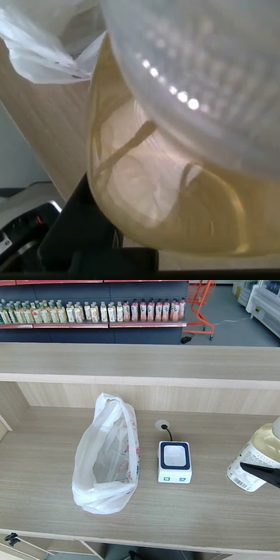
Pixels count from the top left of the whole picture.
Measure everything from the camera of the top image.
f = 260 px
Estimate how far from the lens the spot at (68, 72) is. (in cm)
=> 39.9 centimeters.
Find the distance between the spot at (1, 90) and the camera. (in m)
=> 0.418 meters.
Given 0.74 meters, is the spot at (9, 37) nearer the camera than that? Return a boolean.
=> True
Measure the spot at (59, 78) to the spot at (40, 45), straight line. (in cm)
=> 6.2 centimeters.
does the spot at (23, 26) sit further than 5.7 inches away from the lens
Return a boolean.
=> True
